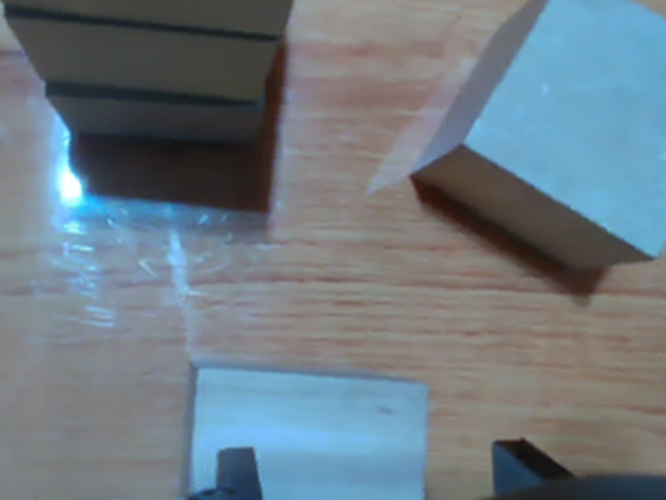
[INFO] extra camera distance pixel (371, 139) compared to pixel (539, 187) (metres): 0.057
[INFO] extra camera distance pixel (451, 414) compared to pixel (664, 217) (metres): 0.051
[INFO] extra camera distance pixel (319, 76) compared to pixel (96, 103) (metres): 0.060
